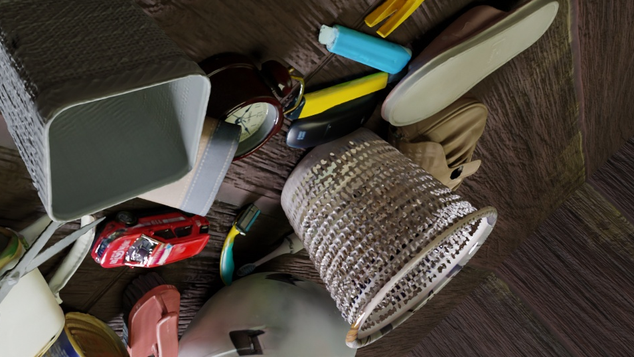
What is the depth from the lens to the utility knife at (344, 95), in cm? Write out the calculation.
Edges: (295, 108), (399, 77)
Actual size parallel to the image plane ≈ 12.0 cm
Size in pixels = √((399 - 295)² + (108 - 77)²) = 109 px
Focal length ≈ 610 px
Depth = focal length × actual size / size in pixels = 610 × 12.0 / 109 = 67.2 cm
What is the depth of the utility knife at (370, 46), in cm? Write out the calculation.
Edges: (319, 32), (407, 64)
Actual size parallel to the image plane ≈ 9.6 cm
Size in pixels = √((407 - 319)² + (64 - 32)²) = 94 px
Depth = focal length × actual size / size in pixels = 610 × 9.6 / 94 = 62.3 cm
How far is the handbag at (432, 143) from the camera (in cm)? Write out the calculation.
Edges: (389, 131), (483, 131)
Actual size parallel to the image plane ≈ 13.2 cm
Size in pixels = 483 - 389 = 94 px
Depth = focal length × actual size / size in pixels = 610 × 13.2 / 94 = 85.7 cm
